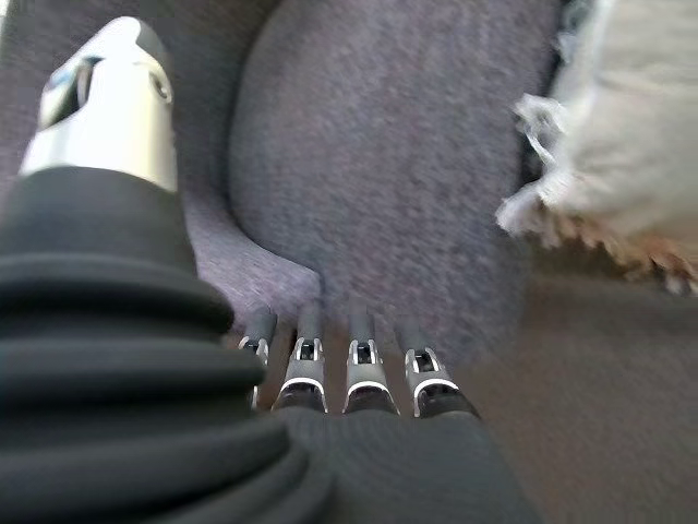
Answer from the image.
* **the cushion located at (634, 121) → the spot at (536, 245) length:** 0.12 m
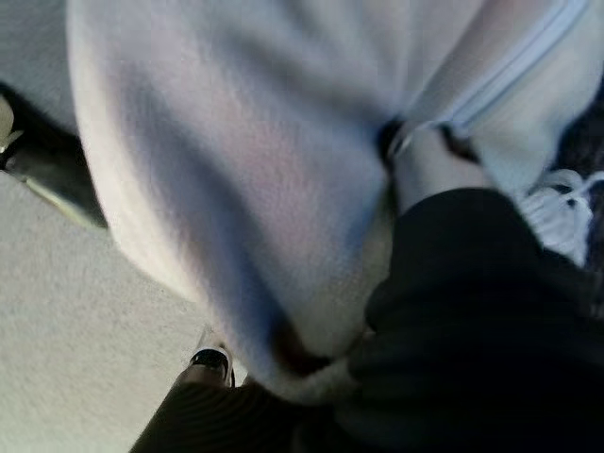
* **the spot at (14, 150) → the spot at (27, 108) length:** 0.04 m
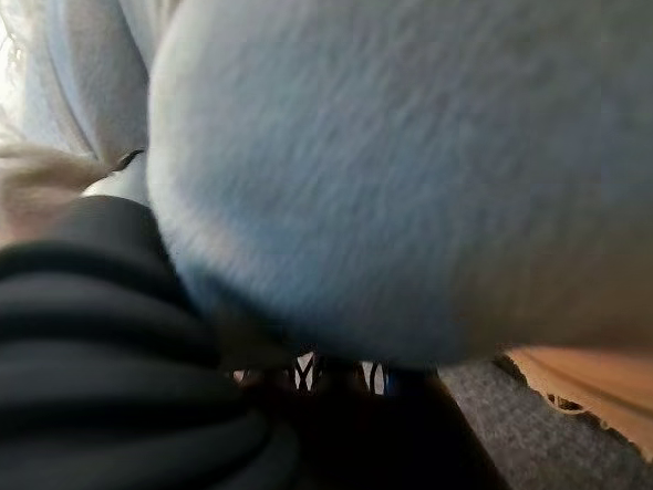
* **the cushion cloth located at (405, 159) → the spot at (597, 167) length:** 0.02 m
